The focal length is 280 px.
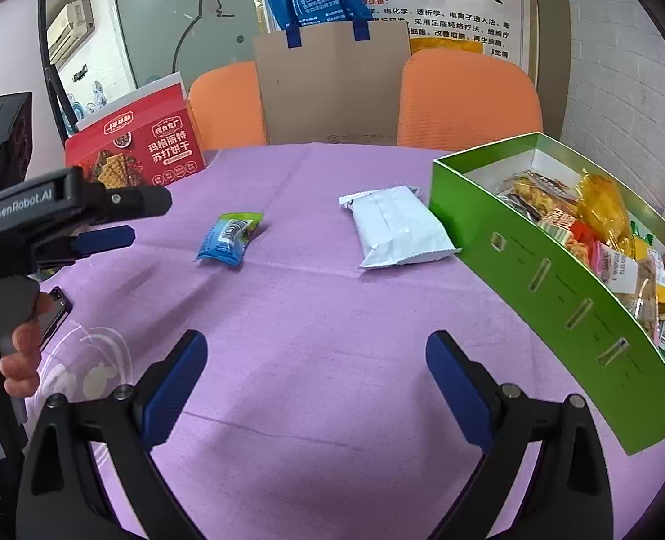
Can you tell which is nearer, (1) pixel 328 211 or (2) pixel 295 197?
(1) pixel 328 211

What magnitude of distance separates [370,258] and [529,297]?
116mm

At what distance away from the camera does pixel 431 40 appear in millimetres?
600

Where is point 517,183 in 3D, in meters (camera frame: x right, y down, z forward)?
(0.188, -0.083, 0.222)

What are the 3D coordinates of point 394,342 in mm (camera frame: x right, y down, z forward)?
(39, 45, 165)

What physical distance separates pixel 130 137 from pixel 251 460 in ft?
1.389

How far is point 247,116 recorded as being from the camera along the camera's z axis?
71.0 centimetres

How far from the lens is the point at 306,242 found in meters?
0.236

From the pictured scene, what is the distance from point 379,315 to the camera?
0.591ft

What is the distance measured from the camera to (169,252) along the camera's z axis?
9.67 inches

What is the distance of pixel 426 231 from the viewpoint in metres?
0.194

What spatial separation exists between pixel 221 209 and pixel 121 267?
0.446 feet

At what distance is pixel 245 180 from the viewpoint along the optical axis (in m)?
0.331

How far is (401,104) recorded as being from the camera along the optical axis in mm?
519

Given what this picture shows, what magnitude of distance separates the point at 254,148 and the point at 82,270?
1.054 ft

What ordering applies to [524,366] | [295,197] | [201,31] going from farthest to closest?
[201,31]
[295,197]
[524,366]

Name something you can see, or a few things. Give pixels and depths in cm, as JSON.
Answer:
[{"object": "white foil packet", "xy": [395, 234], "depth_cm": 19.4}, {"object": "purple-clothed worktop", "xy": [305, 324], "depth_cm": 18.1}]

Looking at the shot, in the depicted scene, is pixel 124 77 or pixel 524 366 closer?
pixel 524 366
